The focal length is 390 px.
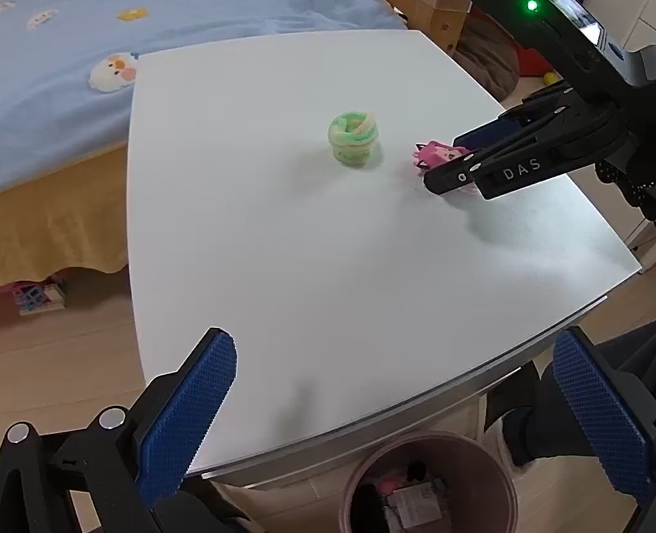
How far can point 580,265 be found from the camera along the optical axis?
238mm

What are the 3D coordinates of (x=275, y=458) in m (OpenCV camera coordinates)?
(-0.032, 0.107, 0.201)

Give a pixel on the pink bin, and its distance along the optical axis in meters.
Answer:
[429, 509], 0.508 meters

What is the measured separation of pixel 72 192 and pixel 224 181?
0.344 m

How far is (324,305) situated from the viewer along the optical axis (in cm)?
21.0

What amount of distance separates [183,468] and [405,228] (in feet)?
0.644

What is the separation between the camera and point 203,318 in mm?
200

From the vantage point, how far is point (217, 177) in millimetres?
255

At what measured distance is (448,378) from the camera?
0.631ft

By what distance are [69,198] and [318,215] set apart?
1.366 feet

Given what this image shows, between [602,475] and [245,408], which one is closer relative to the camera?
[245,408]

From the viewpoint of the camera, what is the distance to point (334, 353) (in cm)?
19.6

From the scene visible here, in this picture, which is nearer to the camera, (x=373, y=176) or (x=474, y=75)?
(x=373, y=176)

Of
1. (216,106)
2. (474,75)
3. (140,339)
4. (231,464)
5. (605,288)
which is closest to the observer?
(231,464)

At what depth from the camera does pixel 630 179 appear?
0.147 meters

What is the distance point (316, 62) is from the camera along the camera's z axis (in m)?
0.354

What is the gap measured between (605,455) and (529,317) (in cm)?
15.8

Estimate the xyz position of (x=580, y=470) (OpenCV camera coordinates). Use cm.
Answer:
(46.3, 41.9, 57.5)
